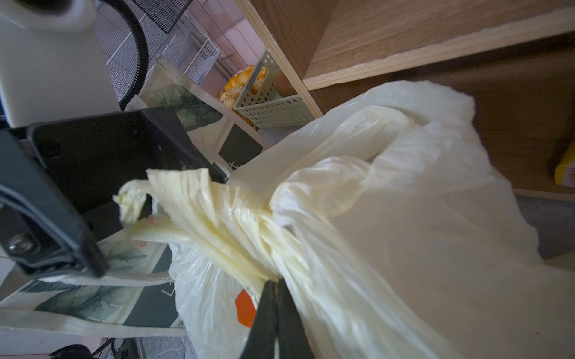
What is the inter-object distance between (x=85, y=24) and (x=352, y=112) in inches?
6.50

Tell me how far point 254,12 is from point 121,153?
12.3cm

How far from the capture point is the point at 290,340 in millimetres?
60

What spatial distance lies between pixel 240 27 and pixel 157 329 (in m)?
0.65

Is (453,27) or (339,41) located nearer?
(453,27)

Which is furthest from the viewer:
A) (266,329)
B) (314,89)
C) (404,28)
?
(314,89)

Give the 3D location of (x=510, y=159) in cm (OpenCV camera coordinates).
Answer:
(21.2, -1.4, 17.9)

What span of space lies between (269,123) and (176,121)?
34.7 cm

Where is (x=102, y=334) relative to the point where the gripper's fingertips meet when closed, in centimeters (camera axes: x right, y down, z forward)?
(-18.7, 11.3, 12.5)

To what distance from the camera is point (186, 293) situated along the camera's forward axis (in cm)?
14.8

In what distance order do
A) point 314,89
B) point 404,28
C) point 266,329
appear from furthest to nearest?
point 314,89 → point 404,28 → point 266,329

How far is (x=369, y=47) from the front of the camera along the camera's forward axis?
134mm

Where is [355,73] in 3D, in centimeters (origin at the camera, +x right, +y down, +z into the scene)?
(5.6, -6.6, 13.7)

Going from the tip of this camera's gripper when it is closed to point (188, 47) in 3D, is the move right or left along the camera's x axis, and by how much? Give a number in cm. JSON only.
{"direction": "left", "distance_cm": 24.3}

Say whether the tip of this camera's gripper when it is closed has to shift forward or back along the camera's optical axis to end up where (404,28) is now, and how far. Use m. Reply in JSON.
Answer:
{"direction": "forward", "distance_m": 0.027}

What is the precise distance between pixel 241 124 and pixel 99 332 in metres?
0.28

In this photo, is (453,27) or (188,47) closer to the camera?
(453,27)

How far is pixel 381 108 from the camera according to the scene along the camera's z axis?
0.12 metres

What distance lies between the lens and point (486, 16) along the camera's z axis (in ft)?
0.30

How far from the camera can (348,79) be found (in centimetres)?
14.4

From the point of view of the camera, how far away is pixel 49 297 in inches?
7.81

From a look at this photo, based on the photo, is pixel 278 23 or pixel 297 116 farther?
pixel 297 116

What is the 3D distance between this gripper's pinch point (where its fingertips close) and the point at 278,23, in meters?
0.16

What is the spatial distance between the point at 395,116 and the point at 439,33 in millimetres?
44

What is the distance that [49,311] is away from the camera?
0.648 ft

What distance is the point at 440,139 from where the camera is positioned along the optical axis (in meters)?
0.08

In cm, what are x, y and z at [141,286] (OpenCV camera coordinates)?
(-15.6, 12.3, 23.7)
